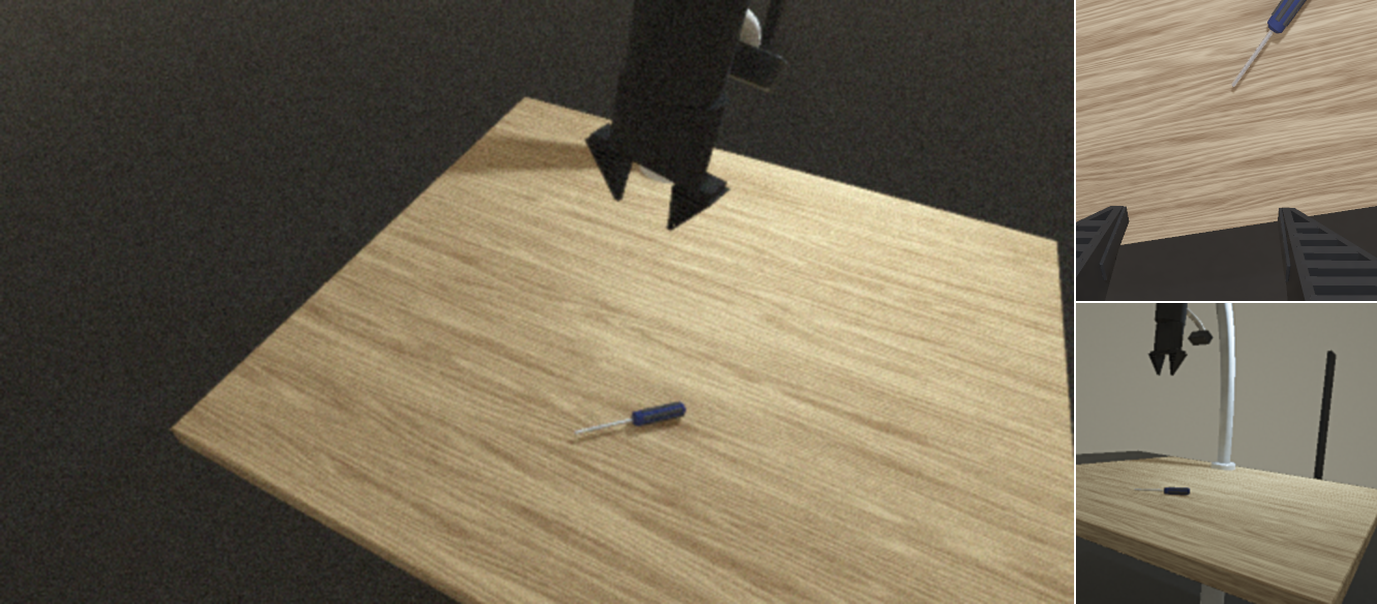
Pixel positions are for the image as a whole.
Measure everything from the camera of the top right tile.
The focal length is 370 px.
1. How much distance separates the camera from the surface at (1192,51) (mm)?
about 360 mm
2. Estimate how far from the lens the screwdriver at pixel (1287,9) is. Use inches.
about 12.5 in
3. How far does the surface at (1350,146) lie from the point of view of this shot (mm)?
about 401 mm
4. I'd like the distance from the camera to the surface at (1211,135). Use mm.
about 406 mm
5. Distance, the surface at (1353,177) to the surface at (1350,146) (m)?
about 0.042 m
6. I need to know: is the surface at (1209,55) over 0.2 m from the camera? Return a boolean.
true
